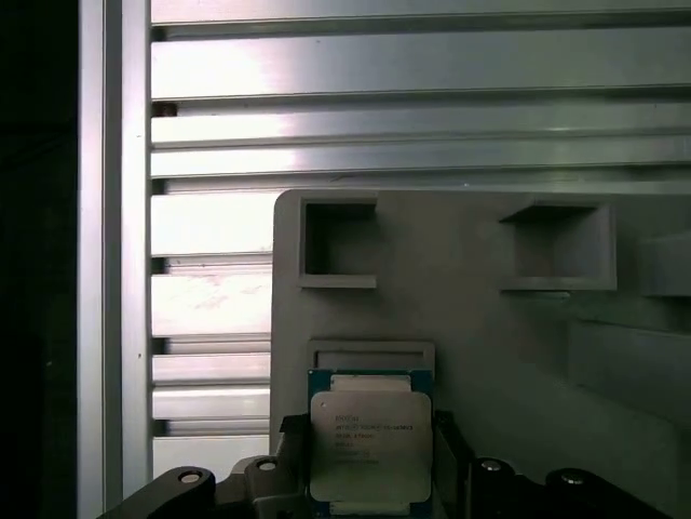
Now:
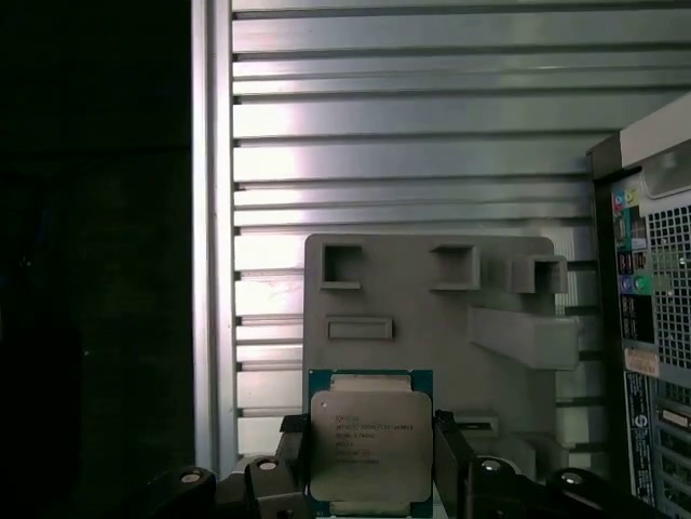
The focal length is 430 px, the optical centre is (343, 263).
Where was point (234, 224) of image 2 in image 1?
[152, 175]
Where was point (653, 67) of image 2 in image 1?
out of view
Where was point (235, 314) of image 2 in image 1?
[152, 332]
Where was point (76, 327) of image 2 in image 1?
[36, 333]
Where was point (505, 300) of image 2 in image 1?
[637, 308]
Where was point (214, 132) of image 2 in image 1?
[120, 16]
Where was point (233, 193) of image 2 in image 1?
[151, 120]
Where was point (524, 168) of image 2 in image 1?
[663, 76]
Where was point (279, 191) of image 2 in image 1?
[230, 118]
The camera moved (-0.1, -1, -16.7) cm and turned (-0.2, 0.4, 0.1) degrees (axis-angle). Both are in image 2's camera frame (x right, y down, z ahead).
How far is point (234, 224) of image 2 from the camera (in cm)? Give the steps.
In image 1: (152, 175)
Lens distortion: small
Corrected for the turn = (152, 175) rotated by (0.2, -0.4, -0.1) degrees = (148, 173)
Shift in x = 148 − 234 = -86 px
Pixels from centre = 148 − 343 = -195 px
Depth = (focal length × move right − pixels from centre × move ahead) / shift = (430 × (-0.1) − (-195) × (-16.7)) / (-86) = (-43 − 3256.5) / (-86) = -3299.5 / (-86) = 38.4 cm
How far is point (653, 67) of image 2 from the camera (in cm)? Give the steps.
In image 1: out of view, so can't triangulate
Depth by eye ≈ 38.7 cm
